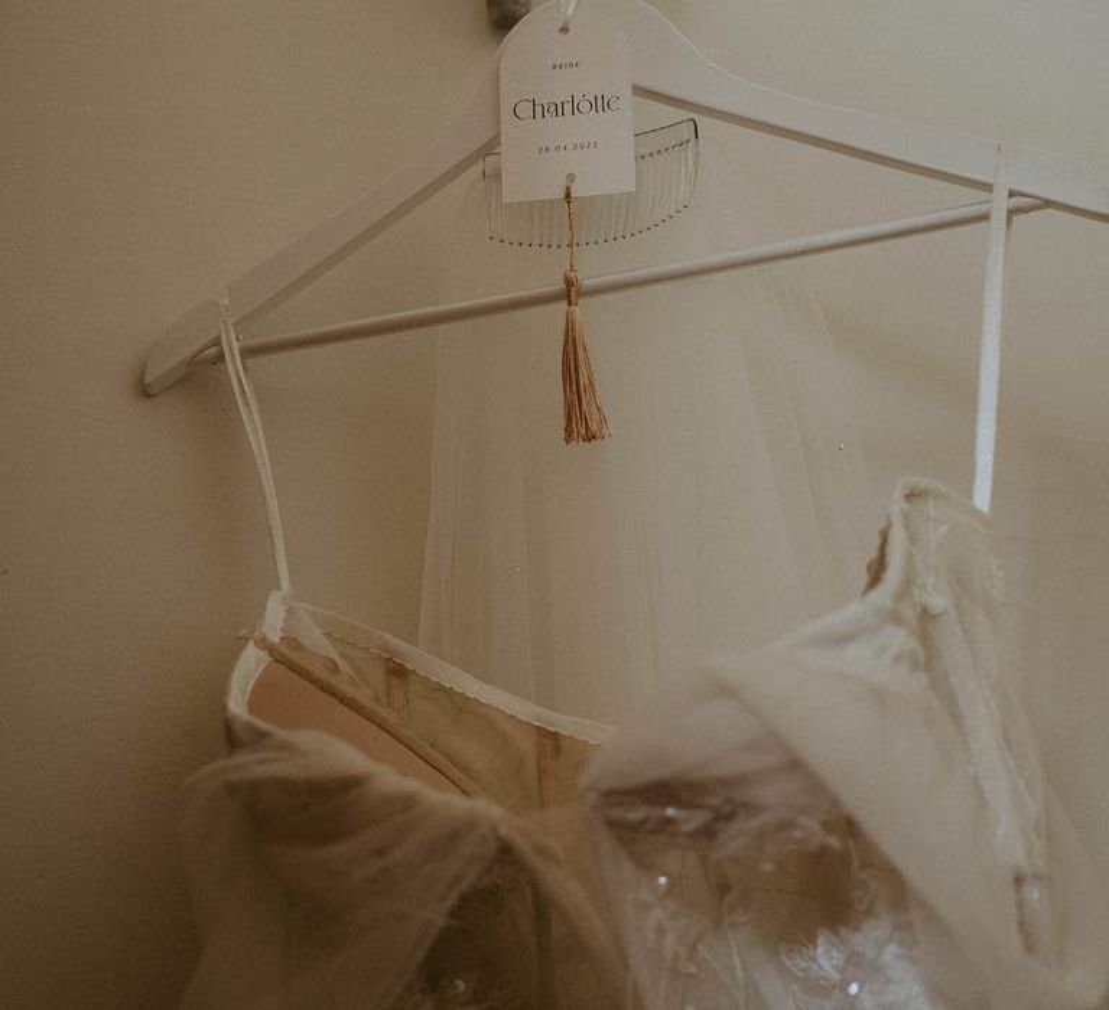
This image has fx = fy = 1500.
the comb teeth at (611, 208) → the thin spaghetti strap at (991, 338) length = 8.2 inches
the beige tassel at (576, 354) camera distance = 25.4 inches
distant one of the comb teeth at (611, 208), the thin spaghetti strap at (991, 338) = the comb teeth
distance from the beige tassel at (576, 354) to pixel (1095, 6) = 13.6 inches
